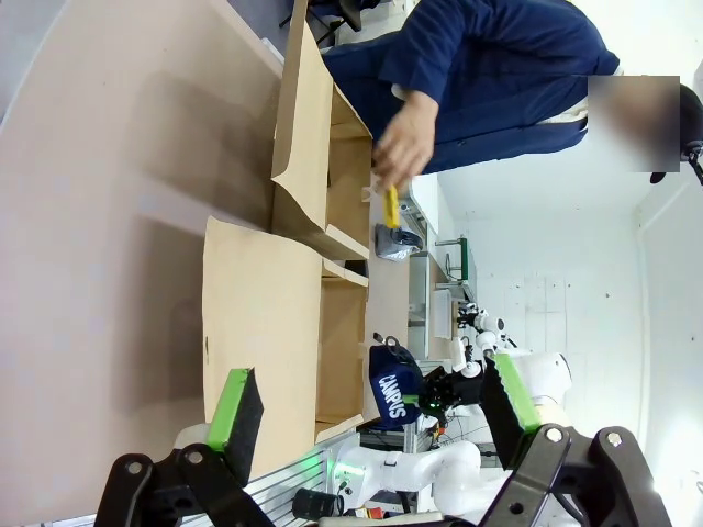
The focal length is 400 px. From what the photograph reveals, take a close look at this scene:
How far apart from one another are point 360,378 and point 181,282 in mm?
358

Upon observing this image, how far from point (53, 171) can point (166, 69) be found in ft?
0.594

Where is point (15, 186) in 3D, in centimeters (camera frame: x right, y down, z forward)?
(-25.1, -6.2, 21.7)

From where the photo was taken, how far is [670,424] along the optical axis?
94.86 inches

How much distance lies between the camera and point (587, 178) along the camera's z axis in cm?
311.2

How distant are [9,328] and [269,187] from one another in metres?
0.400

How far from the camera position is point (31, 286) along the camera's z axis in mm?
232

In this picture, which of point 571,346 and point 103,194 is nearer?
point 103,194

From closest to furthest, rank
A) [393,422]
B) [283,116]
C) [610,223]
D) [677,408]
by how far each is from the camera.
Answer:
[283,116] → [393,422] → [677,408] → [610,223]

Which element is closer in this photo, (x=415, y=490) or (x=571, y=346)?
(x=415, y=490)

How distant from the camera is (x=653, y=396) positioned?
276.9 cm

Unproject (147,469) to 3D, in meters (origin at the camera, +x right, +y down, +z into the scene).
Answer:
(-0.052, 0.051, 0.084)

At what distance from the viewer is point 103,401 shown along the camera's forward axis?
287 mm

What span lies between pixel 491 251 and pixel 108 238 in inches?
153.11

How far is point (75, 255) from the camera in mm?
272

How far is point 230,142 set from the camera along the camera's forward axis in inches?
18.46

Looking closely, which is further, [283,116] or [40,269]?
[283,116]

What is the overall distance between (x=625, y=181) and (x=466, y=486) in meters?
3.406

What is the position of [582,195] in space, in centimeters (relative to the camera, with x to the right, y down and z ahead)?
(222.7, -70.6, 335.2)

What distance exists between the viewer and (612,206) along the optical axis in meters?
3.402

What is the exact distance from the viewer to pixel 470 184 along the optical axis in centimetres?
350.9

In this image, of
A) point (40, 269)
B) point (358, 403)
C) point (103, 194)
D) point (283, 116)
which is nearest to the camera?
point (40, 269)

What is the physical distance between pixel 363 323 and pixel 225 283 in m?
0.361
